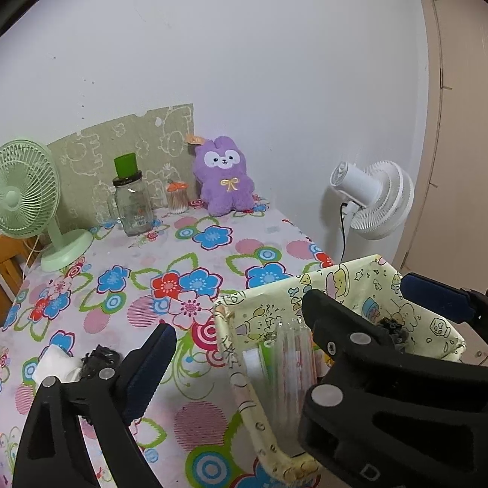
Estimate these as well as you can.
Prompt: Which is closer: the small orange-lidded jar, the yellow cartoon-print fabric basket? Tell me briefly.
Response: Should be the yellow cartoon-print fabric basket.

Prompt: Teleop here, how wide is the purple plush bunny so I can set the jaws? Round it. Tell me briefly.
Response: 12 centimetres or so.

